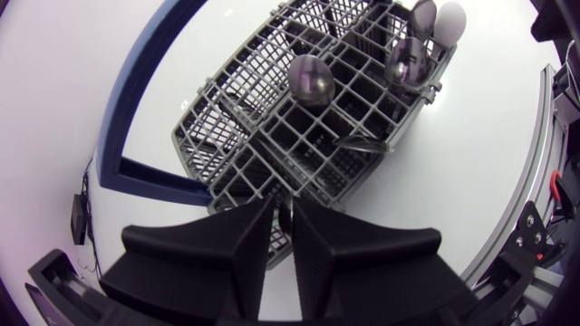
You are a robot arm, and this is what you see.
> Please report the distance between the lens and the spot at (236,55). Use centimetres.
It's 16.6 cm away.
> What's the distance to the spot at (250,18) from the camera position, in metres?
Close to 0.347 m.
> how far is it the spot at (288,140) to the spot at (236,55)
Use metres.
That's roughly 0.092 m.
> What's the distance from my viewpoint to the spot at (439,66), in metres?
About 0.099 m from the camera.
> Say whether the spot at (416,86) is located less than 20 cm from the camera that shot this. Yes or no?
Yes.
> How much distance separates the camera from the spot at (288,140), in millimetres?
It's roughly 140 mm from the lens.
